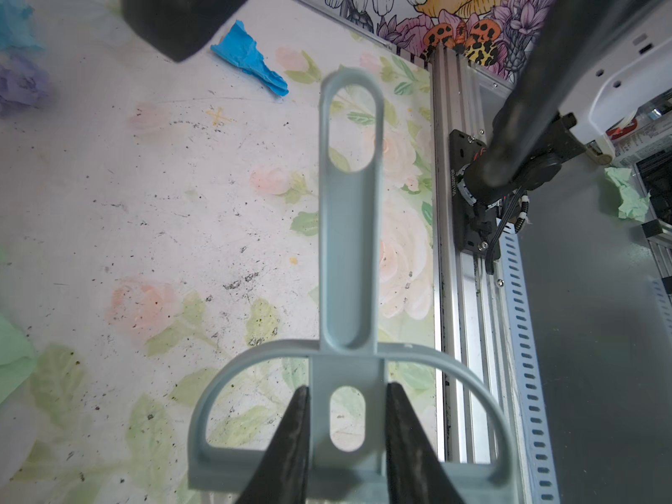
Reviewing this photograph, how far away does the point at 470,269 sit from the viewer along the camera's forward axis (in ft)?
1.185

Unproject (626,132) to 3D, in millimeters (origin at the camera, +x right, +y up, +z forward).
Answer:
(624, 239, 569)

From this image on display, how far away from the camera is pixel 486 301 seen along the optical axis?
0.352 m

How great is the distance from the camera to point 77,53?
0.936 feet

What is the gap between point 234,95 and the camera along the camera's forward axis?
33.0 cm

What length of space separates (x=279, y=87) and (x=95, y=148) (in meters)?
0.196

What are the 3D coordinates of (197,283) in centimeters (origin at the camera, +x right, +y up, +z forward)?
(-11.9, -2.5, 25.3)

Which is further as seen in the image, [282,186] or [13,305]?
[282,186]

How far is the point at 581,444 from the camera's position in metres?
0.330

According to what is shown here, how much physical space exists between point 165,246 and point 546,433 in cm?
44.1

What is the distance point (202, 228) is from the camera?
269 millimetres

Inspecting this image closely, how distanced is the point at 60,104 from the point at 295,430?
34.6 cm

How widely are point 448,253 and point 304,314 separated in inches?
7.97

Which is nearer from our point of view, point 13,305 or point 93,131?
point 13,305

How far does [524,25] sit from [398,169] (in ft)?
1.312

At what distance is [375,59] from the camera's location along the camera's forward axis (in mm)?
440

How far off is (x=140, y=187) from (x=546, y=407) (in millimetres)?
487

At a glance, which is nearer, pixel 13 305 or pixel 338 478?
pixel 338 478

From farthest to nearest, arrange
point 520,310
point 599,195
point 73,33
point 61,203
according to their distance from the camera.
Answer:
point 599,195 > point 520,310 > point 73,33 > point 61,203

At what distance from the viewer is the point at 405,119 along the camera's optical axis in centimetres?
41.7

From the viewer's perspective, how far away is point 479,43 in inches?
20.26

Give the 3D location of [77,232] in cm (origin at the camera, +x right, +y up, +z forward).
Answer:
(-20.6, 1.5, 23.7)

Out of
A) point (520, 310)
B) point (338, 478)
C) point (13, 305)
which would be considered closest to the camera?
point (338, 478)
